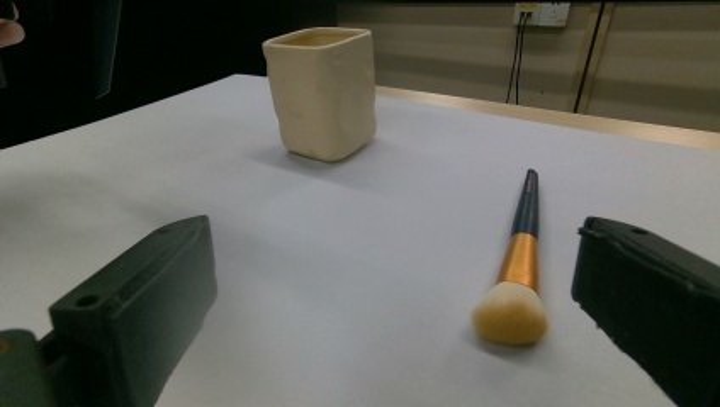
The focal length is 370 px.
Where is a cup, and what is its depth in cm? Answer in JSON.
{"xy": [323, 90], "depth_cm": 31.4}
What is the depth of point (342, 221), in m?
0.280
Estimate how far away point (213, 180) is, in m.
0.349
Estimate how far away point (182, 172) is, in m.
0.367
